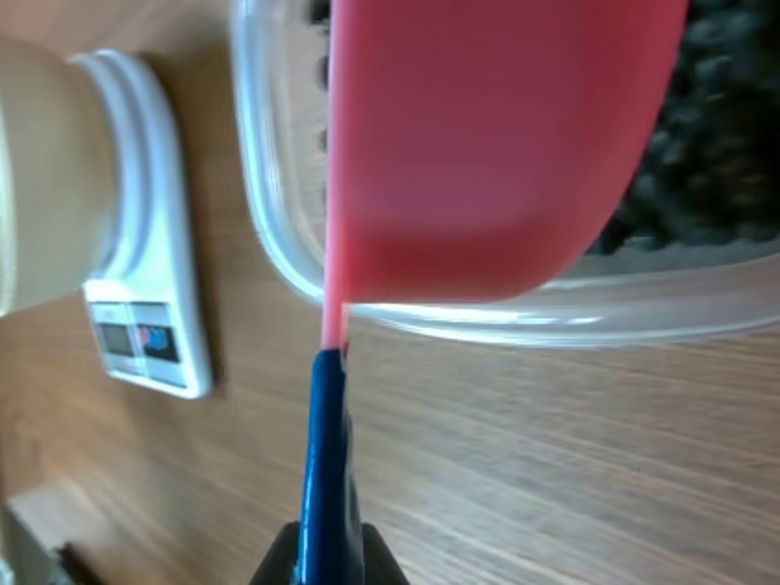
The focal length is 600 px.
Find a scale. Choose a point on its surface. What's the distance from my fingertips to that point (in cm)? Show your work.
Where the fingertips would meet: at (331, 552), depth: about 9.5 cm
Scale: at (139, 293), depth: about 38.7 cm
Ahead = object depth - fingertip depth = 38.7 - 9.5 = 29.2 cm
Right of the fingertips: about -12.4 cm
Down from the fingertips: about -6.0 cm
Straight-line distance = sqrt(ahead^2 + right^2 + down^2) = sqrt(29.2^2 + (-12.4)^2 + (-6.0)^2) = 32.3 cm
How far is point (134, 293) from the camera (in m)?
0.395
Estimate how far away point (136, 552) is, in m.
0.556
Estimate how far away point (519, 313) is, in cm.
20.1
